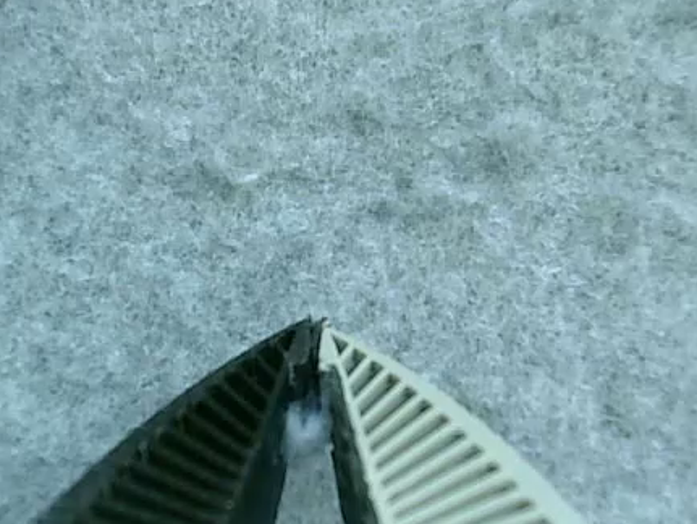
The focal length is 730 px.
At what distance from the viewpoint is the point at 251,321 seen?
0.14 metres

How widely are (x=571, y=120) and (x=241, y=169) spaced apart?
0.217ft

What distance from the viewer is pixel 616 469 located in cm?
14.2

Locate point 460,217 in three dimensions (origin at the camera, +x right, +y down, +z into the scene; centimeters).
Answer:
(2.2, -0.9, 14.4)

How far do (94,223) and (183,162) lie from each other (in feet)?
0.07

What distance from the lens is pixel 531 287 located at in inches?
5.66

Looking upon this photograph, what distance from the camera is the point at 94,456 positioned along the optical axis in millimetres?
141

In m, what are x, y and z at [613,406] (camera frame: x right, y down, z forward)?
(0.051, 0.028, 0.143)

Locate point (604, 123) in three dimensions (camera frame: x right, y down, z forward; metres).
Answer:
(0.051, -0.027, 0.145)

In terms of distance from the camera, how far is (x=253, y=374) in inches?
4.61

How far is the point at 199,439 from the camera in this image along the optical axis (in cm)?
10.1

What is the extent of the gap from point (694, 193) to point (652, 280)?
0.76 inches

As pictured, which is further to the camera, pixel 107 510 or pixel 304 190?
pixel 304 190

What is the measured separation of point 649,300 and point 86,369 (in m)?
0.11

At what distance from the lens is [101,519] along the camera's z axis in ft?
0.28

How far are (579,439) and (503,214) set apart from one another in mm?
46

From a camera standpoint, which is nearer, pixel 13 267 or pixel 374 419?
pixel 374 419

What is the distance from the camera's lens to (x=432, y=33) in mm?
145

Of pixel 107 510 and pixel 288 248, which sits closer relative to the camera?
pixel 107 510

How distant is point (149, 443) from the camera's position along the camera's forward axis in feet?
0.32

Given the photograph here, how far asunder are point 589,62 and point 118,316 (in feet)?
0.35
